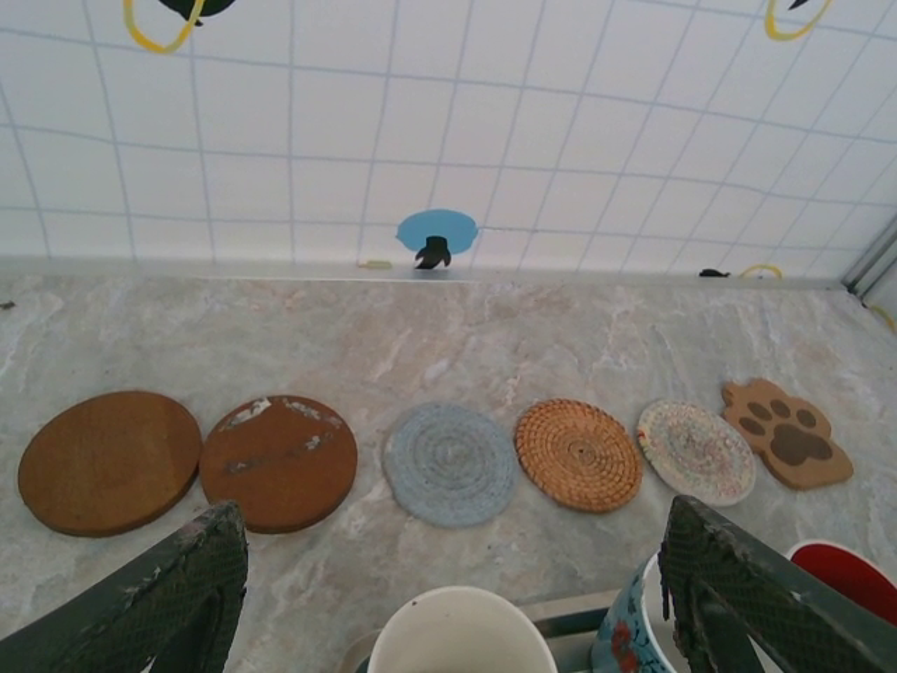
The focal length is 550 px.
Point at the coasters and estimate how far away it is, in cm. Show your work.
Pixel: (452, 463)
Opposite edges: (383, 451), (515, 479)
Size in pixels = √((515 - 383)² + (479 - 451)²) = 135 px
Actual size ≈ 10.3 cm
Depth = focal length · actual size / size in pixels = 550 · 10.3 / 135 = 42.0 cm
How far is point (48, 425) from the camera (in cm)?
37.4
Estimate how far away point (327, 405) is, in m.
0.446
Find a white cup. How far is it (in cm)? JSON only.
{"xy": [456, 631], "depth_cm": 26.9}
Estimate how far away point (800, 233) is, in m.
0.718
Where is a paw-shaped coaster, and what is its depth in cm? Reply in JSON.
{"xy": [785, 432], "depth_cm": 51.3}
